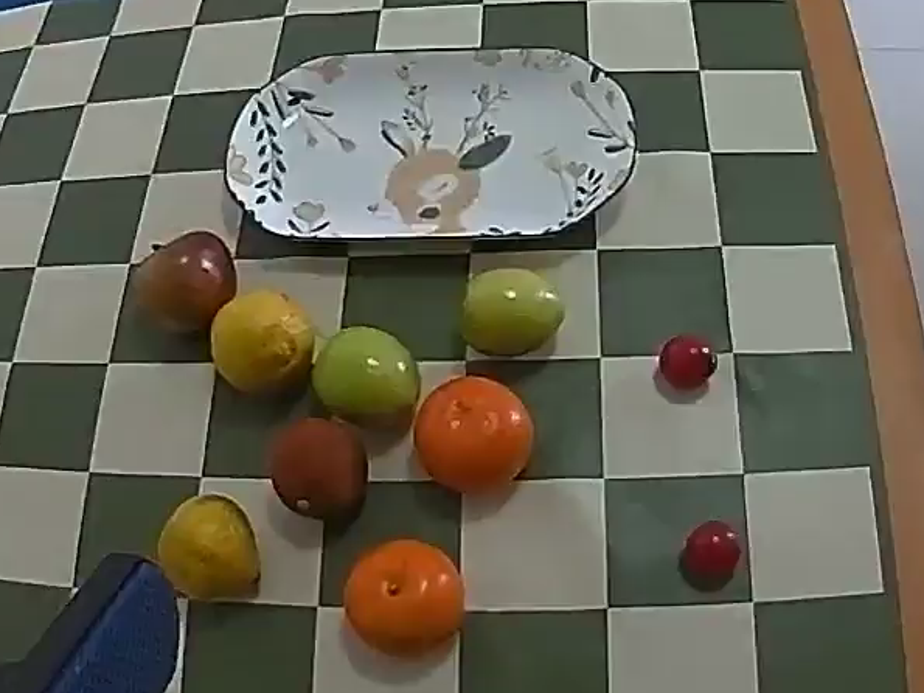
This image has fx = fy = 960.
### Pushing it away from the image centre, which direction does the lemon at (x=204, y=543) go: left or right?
Left

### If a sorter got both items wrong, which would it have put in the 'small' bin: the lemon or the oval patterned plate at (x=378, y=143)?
The oval patterned plate

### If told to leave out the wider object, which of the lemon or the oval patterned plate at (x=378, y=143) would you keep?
The lemon

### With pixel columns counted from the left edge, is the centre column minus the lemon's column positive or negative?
Positive

